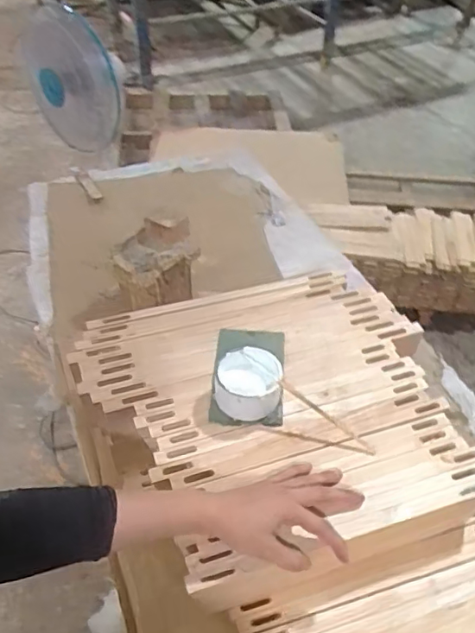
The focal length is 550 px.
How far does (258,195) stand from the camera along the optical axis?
1565 millimetres

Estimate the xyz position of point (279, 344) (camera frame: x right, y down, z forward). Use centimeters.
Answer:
(5.9, 4.1, 77.3)

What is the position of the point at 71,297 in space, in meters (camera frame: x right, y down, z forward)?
(-0.366, -0.039, 1.228)

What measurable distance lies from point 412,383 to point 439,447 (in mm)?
101

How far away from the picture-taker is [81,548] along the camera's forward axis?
1.526ft

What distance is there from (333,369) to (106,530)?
0.391 meters

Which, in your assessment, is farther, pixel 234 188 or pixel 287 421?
pixel 234 188

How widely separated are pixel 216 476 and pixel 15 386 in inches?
63.36

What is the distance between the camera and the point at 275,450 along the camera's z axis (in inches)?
25.48

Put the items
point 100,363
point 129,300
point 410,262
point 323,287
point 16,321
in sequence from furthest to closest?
1. point 16,321
2. point 410,262
3. point 129,300
4. point 323,287
5. point 100,363

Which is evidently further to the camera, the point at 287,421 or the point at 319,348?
the point at 319,348

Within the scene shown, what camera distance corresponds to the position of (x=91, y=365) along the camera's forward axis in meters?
0.758

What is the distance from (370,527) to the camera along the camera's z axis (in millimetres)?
576

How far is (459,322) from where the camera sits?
2.205m

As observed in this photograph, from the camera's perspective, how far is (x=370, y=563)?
0.620 meters

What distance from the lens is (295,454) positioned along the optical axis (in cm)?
64.2

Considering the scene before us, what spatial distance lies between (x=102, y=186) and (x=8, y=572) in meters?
1.308

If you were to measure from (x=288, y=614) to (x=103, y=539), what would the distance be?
24.6 cm

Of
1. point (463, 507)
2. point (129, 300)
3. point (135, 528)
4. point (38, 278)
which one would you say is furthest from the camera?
point (38, 278)

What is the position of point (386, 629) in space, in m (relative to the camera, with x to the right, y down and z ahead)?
(0.165, 0.346, 0.569)

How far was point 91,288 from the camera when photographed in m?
1.241

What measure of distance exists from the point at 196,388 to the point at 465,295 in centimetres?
173.8
